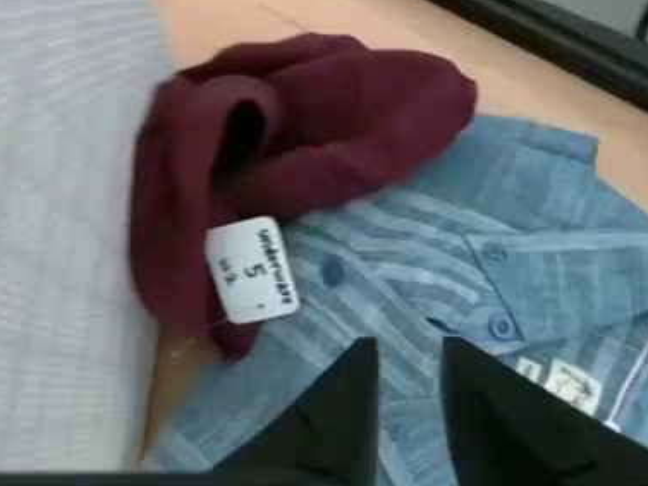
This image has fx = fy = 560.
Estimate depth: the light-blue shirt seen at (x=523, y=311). Depth: 25.6 centimetres.
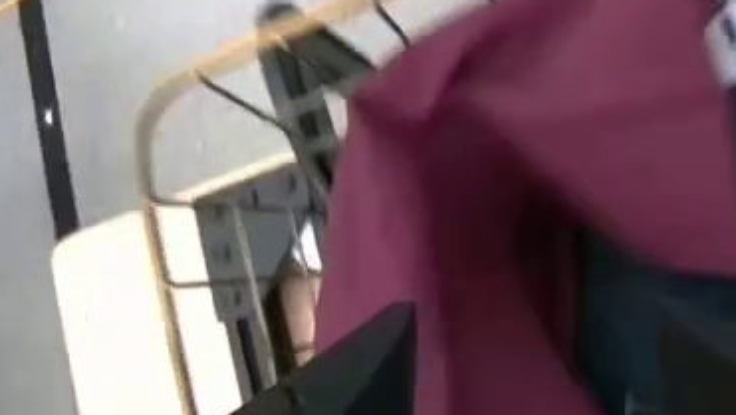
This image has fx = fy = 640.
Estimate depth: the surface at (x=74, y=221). Depth: 164.8 centimetres.
